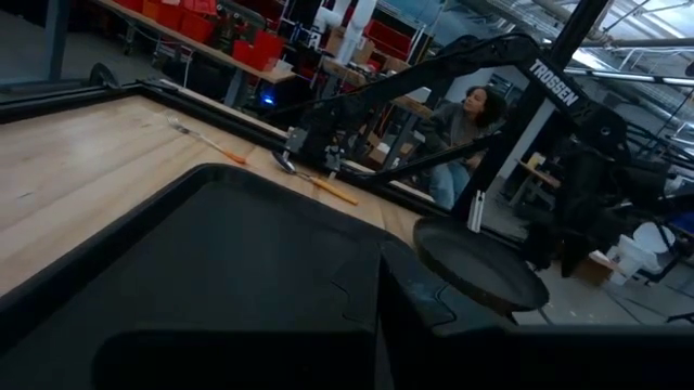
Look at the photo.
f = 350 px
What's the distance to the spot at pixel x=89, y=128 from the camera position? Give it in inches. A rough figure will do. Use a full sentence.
The estimated depth of the spot at pixel x=89, y=128 from the camera is 20 inches.
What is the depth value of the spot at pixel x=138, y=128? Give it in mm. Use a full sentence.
The spot at pixel x=138, y=128 lies at roughly 573 millimetres from the camera.
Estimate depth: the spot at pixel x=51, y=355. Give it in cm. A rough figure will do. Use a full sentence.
The spot at pixel x=51, y=355 is at a depth of 22 centimetres.
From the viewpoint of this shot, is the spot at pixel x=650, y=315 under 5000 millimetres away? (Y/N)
Y
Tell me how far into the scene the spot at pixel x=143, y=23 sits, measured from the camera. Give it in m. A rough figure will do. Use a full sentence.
The depth of the spot at pixel x=143, y=23 is 2.08 metres.
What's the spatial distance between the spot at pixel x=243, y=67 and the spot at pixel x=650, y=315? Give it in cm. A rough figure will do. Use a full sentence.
Measured in 3D, the distance from the spot at pixel x=243, y=67 to the spot at pixel x=650, y=315 is 457 centimetres.
